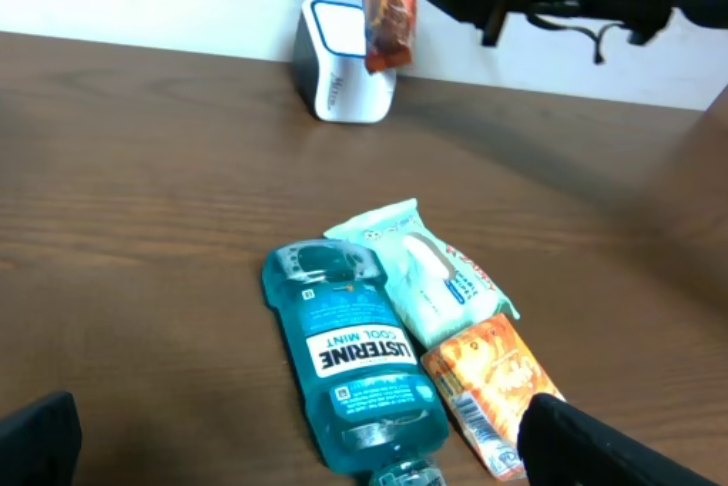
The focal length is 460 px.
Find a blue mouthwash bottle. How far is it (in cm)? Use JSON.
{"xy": [373, 406], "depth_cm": 21.2}
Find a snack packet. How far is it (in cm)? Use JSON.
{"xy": [487, 375], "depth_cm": 23.7}
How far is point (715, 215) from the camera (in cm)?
53.0
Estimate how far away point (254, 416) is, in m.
0.24
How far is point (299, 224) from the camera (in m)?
0.36
